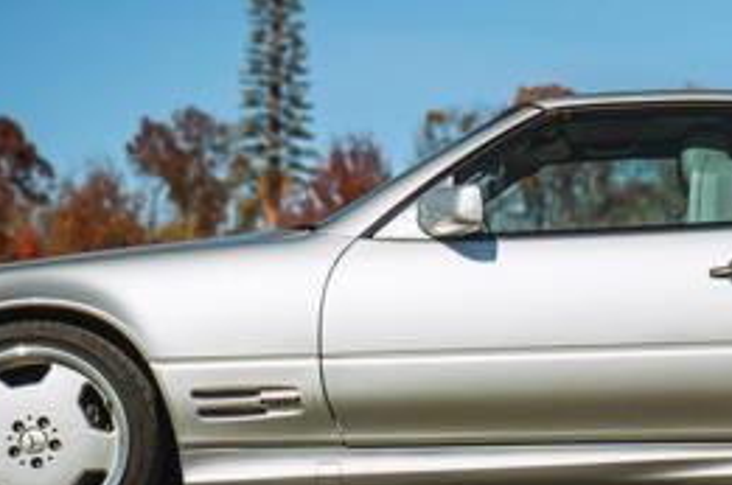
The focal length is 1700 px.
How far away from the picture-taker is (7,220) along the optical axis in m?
66.9

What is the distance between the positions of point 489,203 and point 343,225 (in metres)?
0.53

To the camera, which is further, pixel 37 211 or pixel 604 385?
pixel 37 211

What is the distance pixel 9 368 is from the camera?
5825mm

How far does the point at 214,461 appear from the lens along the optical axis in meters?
5.66

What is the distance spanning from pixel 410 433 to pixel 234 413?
0.58m

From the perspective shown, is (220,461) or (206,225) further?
(206,225)

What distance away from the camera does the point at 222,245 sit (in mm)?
5845

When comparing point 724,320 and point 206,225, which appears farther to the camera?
point 206,225

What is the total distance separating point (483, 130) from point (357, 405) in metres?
1.08

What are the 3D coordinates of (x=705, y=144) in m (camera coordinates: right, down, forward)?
(1.18, -0.34, 5.87)

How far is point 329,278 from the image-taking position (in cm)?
562

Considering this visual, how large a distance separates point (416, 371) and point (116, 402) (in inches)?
39.1

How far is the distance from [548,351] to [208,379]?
111cm

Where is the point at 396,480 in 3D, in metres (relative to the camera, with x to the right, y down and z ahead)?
(0.10, 0.77, 5.54)

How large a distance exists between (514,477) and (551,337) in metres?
0.47

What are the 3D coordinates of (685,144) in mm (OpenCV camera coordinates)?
(1120, -345, 5908)

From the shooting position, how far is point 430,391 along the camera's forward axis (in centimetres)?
552

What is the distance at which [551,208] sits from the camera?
5.82 m

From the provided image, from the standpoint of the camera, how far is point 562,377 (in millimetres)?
5485

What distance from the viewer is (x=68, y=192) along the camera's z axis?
58.7 meters
